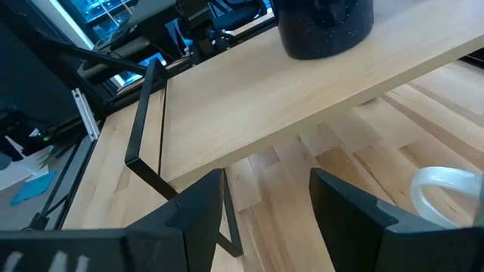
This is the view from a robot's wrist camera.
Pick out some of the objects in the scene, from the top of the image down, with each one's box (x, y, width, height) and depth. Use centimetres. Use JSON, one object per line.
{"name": "dark blue speckled mug", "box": [271, 0, 103, 60], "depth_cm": 21.6}
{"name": "black office chair", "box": [208, 0, 59, 31], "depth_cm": 234.5}
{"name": "white mug", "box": [411, 166, 72, 62], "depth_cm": 15.2}

